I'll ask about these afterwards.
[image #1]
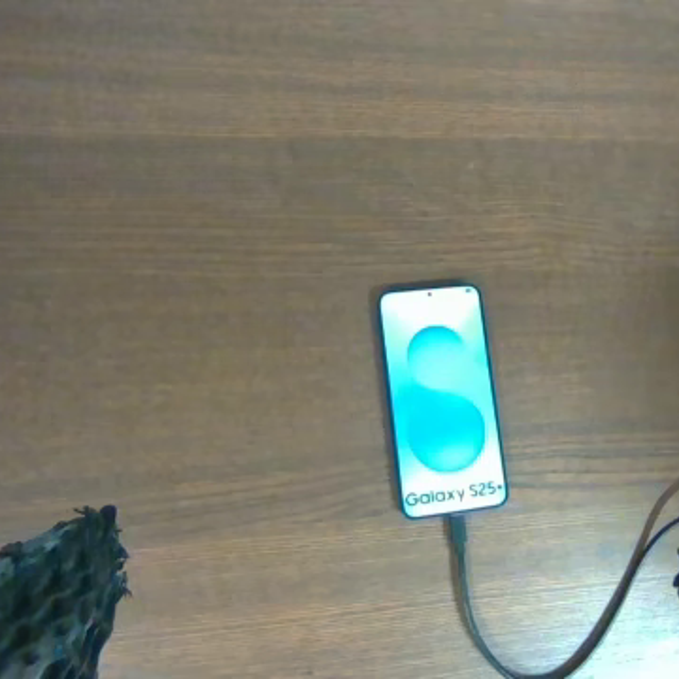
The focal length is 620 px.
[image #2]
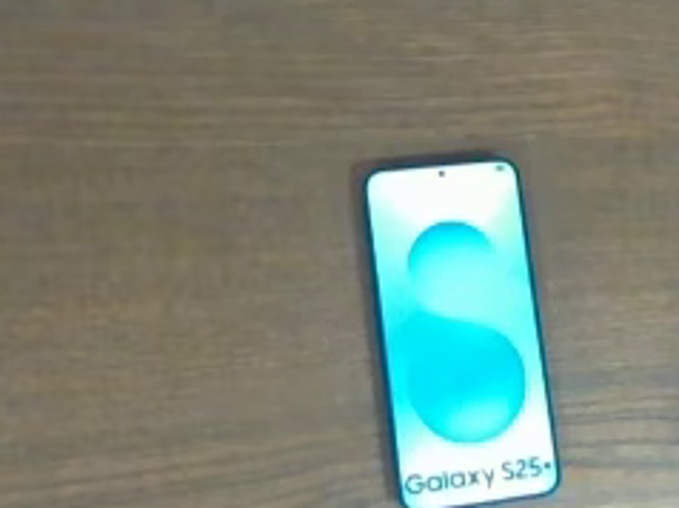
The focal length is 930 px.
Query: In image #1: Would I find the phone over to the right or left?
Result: right
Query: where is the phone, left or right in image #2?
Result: right
